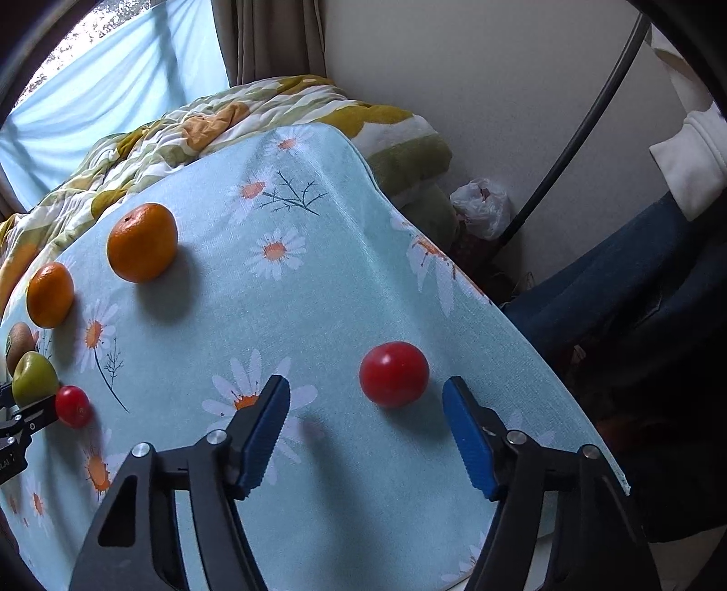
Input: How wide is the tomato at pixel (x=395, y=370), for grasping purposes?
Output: ~30 mm
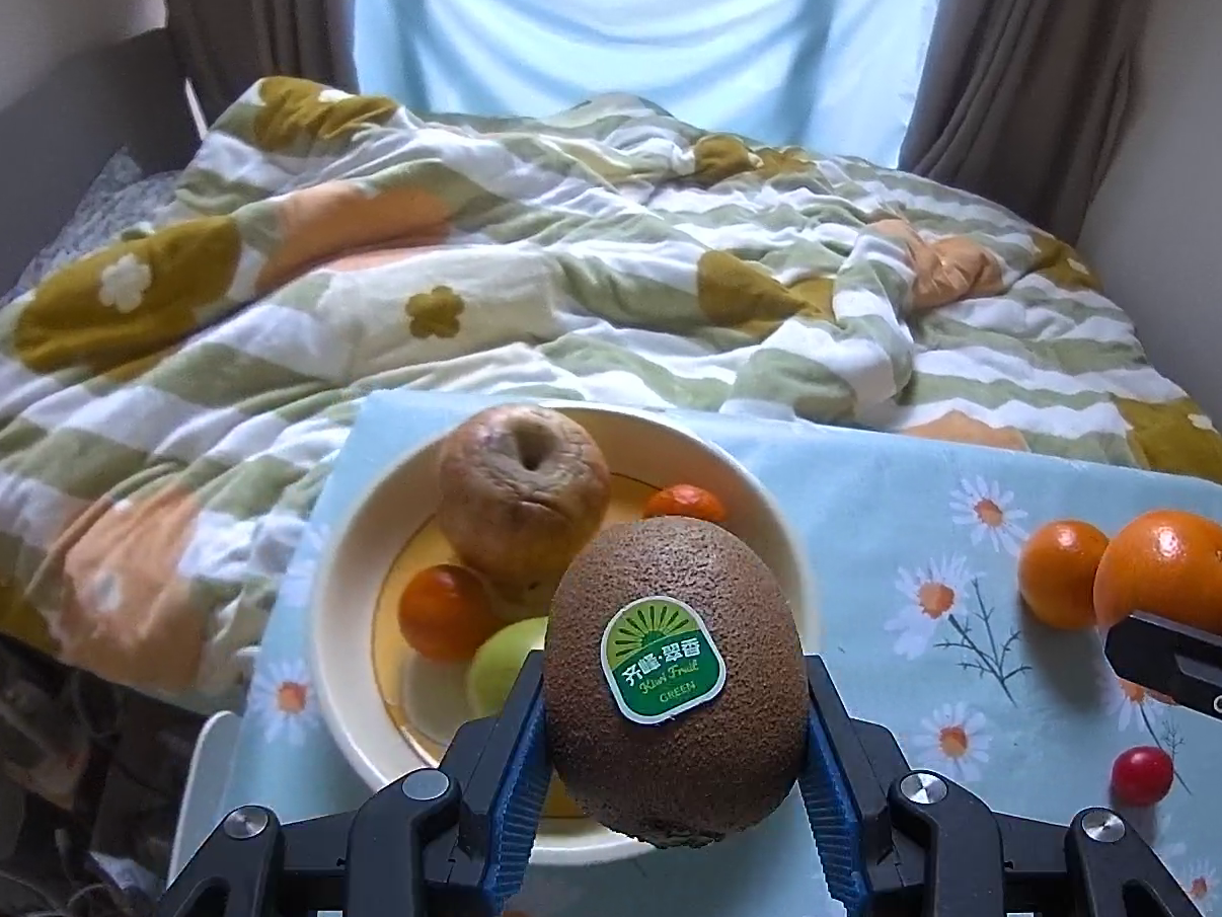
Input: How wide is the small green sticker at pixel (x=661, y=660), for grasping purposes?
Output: ~18 mm
